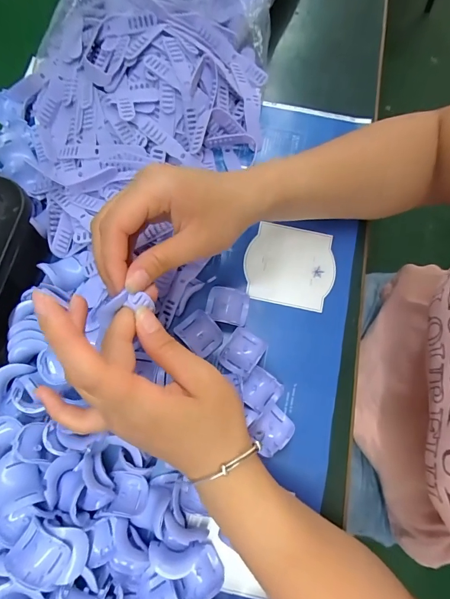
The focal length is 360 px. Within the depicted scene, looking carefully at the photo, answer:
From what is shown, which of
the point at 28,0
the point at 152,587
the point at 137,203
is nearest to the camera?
the point at 137,203

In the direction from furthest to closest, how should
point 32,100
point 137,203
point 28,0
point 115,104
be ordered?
point 28,0, point 32,100, point 115,104, point 137,203

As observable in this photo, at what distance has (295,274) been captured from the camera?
34.3cm

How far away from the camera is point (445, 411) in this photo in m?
0.24

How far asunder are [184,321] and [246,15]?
306 mm

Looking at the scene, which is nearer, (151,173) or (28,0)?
(151,173)

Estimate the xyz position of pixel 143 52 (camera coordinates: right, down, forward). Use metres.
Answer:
(-0.076, -0.229, 0.342)

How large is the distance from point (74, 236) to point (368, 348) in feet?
1.10

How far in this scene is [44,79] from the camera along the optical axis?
1.169ft

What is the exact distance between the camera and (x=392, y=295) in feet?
1.41

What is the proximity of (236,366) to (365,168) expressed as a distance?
19.5 centimetres

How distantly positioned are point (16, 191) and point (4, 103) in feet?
0.51

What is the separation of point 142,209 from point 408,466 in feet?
1.12

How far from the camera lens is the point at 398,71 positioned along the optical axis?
146.1 centimetres

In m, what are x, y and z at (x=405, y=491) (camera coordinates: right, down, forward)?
(0.178, 0.189, 0.354)

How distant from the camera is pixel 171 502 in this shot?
0.27 metres

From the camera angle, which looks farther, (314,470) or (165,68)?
(165,68)

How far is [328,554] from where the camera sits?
22.1 cm

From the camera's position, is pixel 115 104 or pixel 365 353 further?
pixel 365 353

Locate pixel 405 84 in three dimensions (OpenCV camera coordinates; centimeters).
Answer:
(74.5, -88.7, 150.6)

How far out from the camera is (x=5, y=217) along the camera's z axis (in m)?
0.27

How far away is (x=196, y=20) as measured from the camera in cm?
35.9

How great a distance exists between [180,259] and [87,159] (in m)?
0.18
